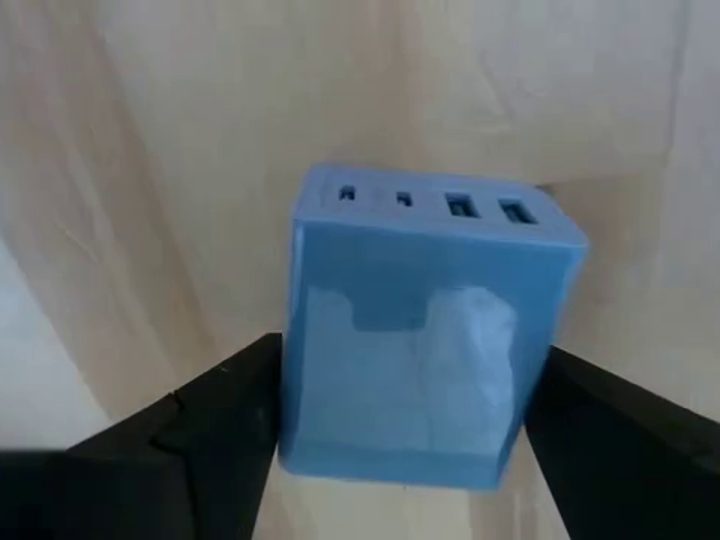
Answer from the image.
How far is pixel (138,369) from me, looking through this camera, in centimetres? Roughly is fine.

12

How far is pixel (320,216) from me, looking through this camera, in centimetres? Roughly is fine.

7

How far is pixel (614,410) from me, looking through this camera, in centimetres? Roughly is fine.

7

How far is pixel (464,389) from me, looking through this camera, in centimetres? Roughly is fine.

8

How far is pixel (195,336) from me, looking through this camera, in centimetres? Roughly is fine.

11

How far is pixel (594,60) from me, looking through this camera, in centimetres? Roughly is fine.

8

